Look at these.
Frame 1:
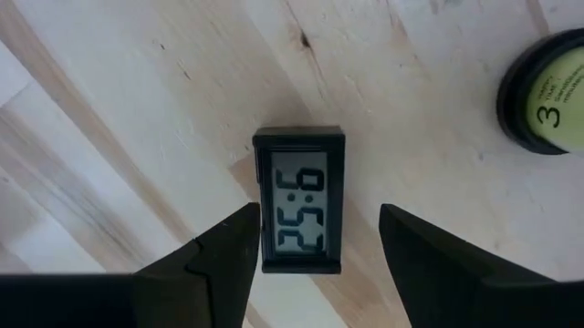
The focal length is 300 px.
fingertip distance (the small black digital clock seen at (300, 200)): 0.4 in.
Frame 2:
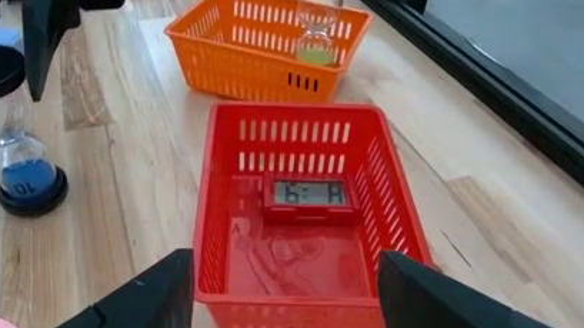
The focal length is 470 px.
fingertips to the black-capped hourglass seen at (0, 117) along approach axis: 6.4 in.
